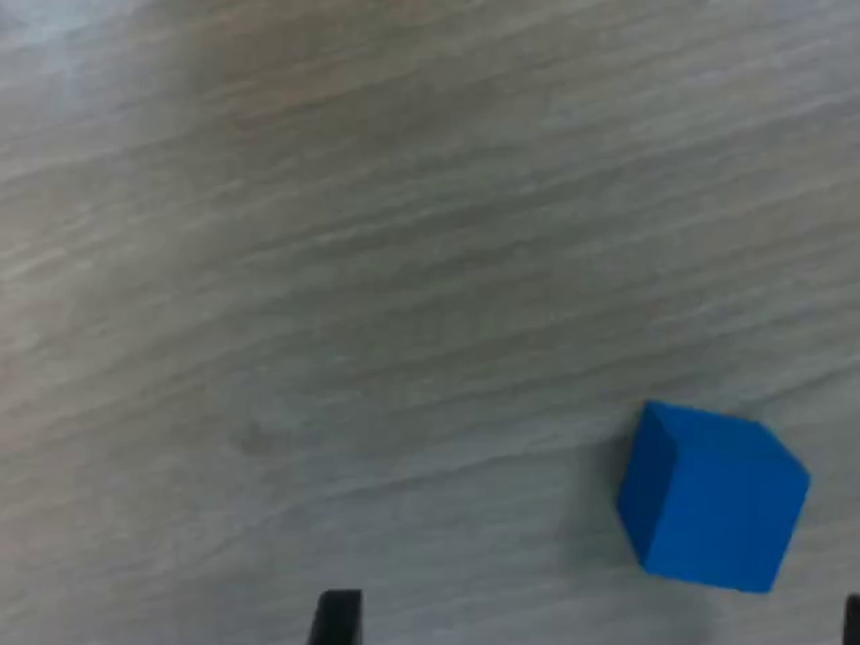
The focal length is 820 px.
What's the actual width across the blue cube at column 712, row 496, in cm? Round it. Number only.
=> 3
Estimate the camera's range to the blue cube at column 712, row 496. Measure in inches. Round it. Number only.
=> 6
